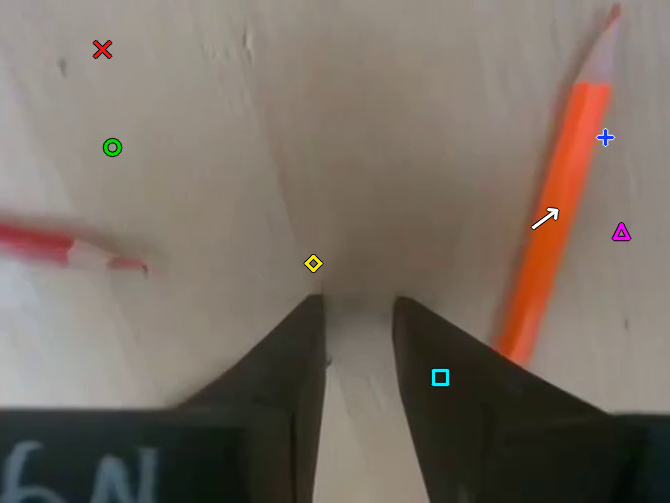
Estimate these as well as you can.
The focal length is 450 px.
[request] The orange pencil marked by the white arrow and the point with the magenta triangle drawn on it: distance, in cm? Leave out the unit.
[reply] 2
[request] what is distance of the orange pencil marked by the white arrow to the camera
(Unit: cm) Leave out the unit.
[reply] 10
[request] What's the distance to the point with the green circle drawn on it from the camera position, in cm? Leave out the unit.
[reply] 10
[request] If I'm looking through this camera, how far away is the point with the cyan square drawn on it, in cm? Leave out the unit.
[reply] 8
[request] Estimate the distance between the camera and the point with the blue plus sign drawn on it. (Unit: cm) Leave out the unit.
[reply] 10
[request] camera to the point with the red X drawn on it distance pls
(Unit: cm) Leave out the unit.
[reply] 9
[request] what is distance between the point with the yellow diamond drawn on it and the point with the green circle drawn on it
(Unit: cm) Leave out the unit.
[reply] 5
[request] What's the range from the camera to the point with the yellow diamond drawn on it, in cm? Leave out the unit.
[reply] 10
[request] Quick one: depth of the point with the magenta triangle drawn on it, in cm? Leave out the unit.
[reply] 10
